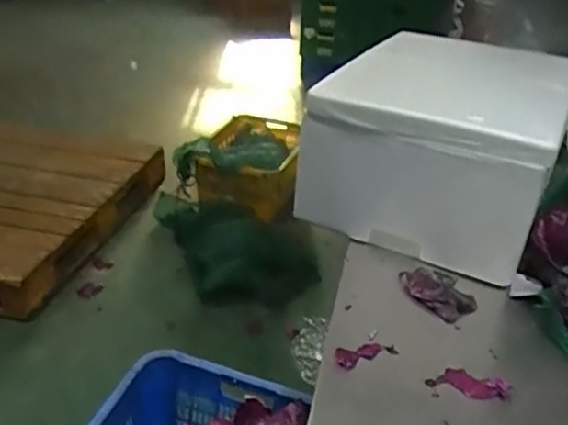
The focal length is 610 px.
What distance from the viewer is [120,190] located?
226.7cm

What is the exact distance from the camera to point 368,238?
1.095 metres

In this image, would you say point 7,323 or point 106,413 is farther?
point 7,323

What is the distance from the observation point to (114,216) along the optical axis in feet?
7.273

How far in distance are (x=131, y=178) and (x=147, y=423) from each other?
1.304 m

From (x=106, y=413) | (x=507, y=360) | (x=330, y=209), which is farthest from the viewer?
(x=330, y=209)

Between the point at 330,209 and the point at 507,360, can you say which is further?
the point at 330,209

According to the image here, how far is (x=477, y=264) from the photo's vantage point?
1.020 metres

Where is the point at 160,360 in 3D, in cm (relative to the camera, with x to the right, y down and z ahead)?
(-22.6, 27.0, 110.4)

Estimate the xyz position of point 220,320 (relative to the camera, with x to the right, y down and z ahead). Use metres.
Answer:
(-0.211, 0.357, 1.997)

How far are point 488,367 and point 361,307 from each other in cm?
20.2

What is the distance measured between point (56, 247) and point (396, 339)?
4.569 ft

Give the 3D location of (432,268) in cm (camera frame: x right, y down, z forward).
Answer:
(25.1, 9.5, 103.6)

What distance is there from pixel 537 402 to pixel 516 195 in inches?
12.16

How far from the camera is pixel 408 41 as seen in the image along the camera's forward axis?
4.043 ft

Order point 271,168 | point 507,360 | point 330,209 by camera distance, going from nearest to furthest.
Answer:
point 507,360 < point 330,209 < point 271,168

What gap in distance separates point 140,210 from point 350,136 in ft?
4.673

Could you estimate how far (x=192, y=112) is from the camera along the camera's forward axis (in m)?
2.927

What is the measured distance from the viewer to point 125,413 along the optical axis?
105.2 cm

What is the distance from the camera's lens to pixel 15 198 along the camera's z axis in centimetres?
221.3

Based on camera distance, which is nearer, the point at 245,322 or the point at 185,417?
the point at 185,417

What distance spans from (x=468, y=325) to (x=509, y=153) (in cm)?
26.9

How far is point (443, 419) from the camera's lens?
30.53 inches
